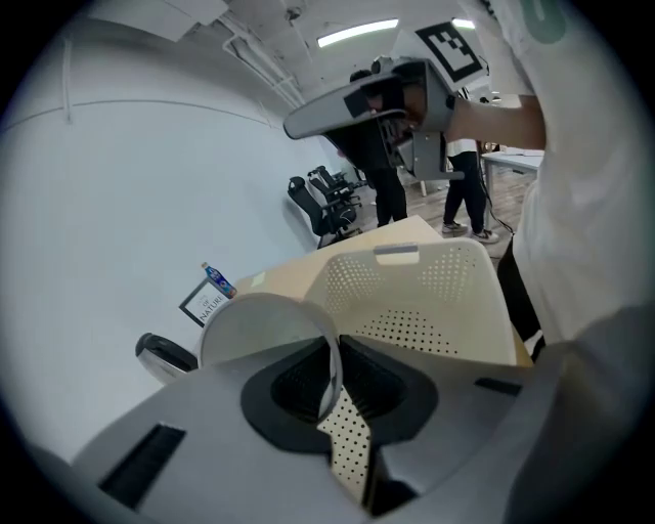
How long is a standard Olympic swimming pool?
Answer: A standard Olympic swimming pool is 50 metres long.
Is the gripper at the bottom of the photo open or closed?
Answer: The gripper looks partly open, with a gap between its two black fingers.
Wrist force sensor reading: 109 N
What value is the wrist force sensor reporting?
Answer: The wrist force sensor is reporting 109 N.
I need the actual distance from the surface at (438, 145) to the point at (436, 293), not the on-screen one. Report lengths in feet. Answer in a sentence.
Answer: The surface at (438, 145) and the point at (436, 293) are 0.8 ft apart.
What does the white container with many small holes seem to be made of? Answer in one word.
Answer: Plastic
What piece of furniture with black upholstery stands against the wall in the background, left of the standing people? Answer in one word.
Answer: Chair
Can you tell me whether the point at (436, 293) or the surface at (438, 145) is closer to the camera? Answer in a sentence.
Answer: Of the point at (436, 293) and the surface at (438, 145), the camera is closer to the surface at (438, 145).
